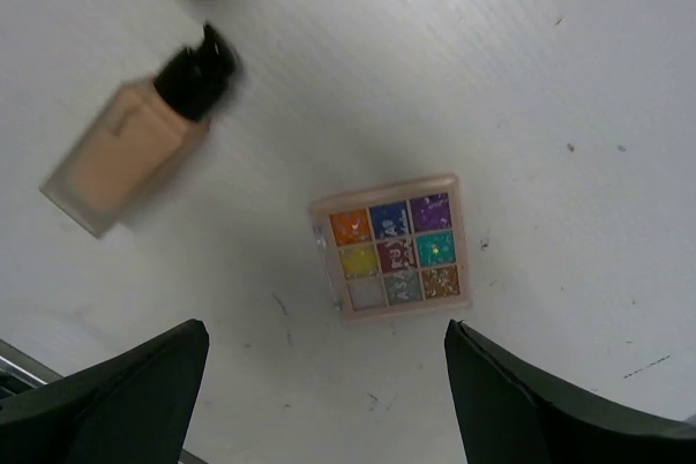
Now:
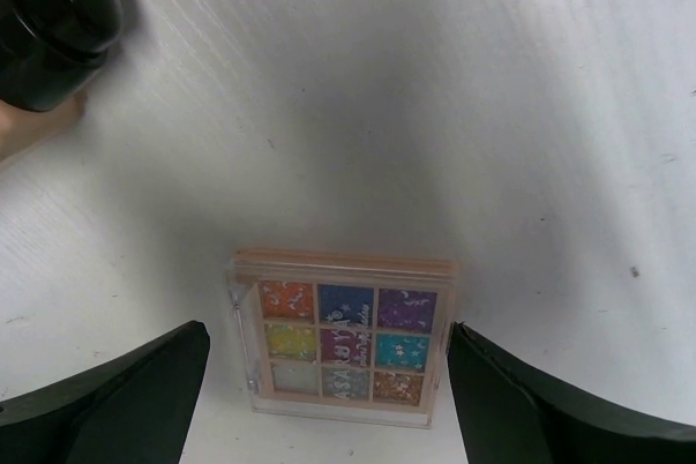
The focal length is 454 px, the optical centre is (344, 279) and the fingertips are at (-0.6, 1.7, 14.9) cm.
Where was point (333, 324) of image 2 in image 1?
[384, 238]
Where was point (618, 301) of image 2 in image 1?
[569, 173]
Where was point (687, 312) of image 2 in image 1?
[616, 168]
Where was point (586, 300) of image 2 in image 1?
[548, 178]
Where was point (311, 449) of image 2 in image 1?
[389, 369]
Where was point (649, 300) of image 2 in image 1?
[589, 167]
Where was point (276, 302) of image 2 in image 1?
[344, 231]
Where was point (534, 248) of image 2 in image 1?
[501, 147]
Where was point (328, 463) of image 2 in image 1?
[404, 383]
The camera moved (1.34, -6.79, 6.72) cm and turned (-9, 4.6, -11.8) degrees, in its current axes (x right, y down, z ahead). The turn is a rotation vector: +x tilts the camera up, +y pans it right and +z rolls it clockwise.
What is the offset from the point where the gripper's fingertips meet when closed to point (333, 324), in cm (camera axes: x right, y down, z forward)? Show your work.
In image 1: (384, 238)
Lens distortion: small
Corrected for the turn = (384, 238) rotated by (9, -4.6, 11.8) degrees = (363, 171)
Parallax in y = 171 - 324 = -153 px
Pixels from centre = 171 - 279 = -108 px
Depth = (focal length · move down - pixels from centre · move ahead) / parallax = (454 · (-6.79) - (-108) · 6.72) / (-153) = (-3082.66 - (-725.76)) / (-153) = -2356.9 / (-153) = 15.4 cm
Right of the camera = (x - centre x) · depth / focal length = (333 - 344) · 15.4 / 454 = -0.4 cm
Down from the camera = (y - centre y) · depth / focal length = (324 - 279) · 15.4 / 454 = 1.5 cm
From the fingertips = (right, down, depth) - fingertips = (-0.4, 1.5, 15.4) - (-0.6, 1.7, 14.9) = (0.2, -0.2, 0.5) cm
Is that point where the fingertips would close? yes
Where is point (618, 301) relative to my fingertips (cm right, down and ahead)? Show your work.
In image 1: (569, 173)
Lens distortion: small
Corrected for the turn = (569, 173) rotated by (9, -4.6, 11.8) degrees = (558, 146)
Parallax in y = 146 - 301 = -155 px
Pixels from centre = 146 - 279 = -133 px
Depth = (focal length · move down - pixels from centre · move ahead) / parallax = (454 · (-6.79) - (-133) · 6.72) / (-155) = (-3082.66 - (-893.76)) / (-155) = -2188.9 / (-155) = 14.1 cm
Right of the camera = (x - centre x) · depth / focal length = (618 - 344) · 14.1 / 454 = 8.5 cm
Down from the camera = (y - centre y) · depth / focal length = (301 - 279) · 14.1 / 454 = 0.7 cm
From the fingertips = (right, down, depth) - fingertips = (8.5, 0.7, 14.1) - (-0.6, 1.7, 14.9) = (9.1, -1.0, -0.8) cm
Is that point where the fingertips would close? no
